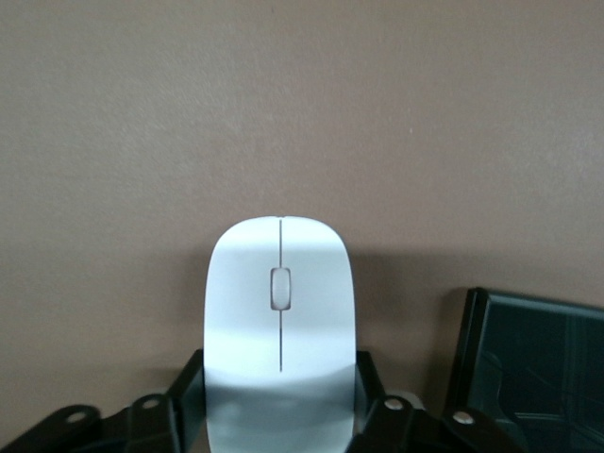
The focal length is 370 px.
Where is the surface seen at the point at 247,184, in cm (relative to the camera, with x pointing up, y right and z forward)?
(2.0, -2.5, 15.7)

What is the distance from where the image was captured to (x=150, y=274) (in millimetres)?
156

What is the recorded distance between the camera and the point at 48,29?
14.7 centimetres

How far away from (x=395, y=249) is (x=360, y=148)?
0.156 feet

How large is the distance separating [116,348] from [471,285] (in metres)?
0.16

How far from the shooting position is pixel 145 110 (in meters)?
0.15

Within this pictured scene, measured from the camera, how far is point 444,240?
0.17m

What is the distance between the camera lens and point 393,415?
10.7 cm

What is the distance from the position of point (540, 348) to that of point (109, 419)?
170mm

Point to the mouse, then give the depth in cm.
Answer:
[279, 322], 14.1 cm

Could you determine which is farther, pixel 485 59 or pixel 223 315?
pixel 485 59

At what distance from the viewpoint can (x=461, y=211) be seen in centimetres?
16.5

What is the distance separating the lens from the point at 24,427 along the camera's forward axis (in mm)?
156

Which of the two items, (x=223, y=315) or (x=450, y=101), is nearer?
(x=223, y=315)

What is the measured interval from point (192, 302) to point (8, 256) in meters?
0.08

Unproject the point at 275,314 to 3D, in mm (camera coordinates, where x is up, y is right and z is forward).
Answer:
(-32, -11, 141)

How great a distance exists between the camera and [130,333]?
0.16m
